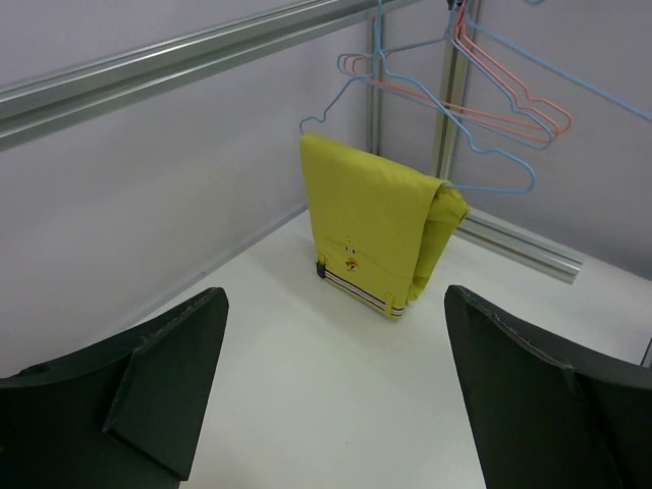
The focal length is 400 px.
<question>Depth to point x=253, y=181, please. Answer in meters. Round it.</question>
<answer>0.84 m.</answer>
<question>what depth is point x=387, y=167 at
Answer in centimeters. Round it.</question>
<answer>55 cm.</answer>
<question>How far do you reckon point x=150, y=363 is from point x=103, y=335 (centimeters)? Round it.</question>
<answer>76 cm.</answer>
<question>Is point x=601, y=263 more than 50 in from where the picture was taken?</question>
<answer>No.</answer>
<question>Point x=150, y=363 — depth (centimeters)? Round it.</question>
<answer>9 cm.</answer>
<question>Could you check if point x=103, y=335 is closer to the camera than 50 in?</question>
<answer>Yes.</answer>
